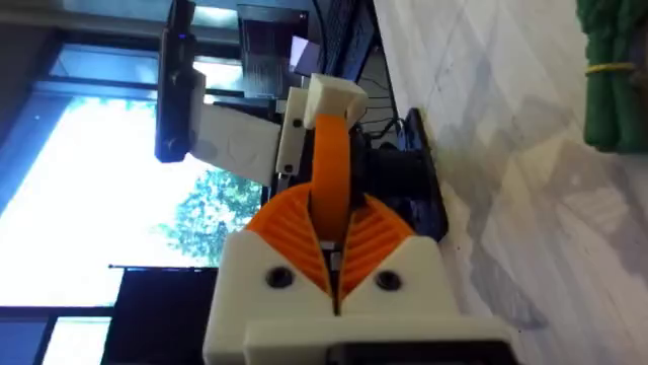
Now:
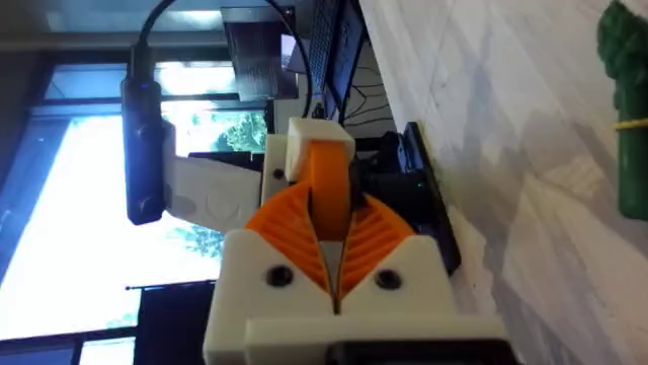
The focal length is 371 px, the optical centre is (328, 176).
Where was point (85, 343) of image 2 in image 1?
[59, 318]
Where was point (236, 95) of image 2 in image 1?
[241, 93]
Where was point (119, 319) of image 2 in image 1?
[98, 298]
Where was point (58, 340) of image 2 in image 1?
[31, 312]
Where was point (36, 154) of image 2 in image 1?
[34, 128]
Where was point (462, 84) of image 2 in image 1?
[464, 69]
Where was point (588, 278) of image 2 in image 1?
[557, 219]
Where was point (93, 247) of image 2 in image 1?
[79, 226]
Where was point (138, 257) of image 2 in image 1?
[123, 240]
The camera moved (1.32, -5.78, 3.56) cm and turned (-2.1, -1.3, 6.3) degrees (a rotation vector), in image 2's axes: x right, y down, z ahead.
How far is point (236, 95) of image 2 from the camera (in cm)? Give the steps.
In image 1: (241, 93)
Lens distortion: small
Corrected for the turn = (241, 93) rotated by (2.1, 1.3, -6.3) degrees = (240, 89)
Shift in y = 89 - 95 = -6 px, too small to triangulate
Estimated depth ~ 319.8 cm
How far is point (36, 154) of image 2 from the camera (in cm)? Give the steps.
In image 1: (34, 128)
Lens distortion: small
Corrected for the turn = (34, 128) rotated by (2.1, 1.3, -6.3) degrees = (42, 147)
Shift in y = 147 - 154 = -7 px, too small to triangulate
Estimated depth ~ 268.1 cm
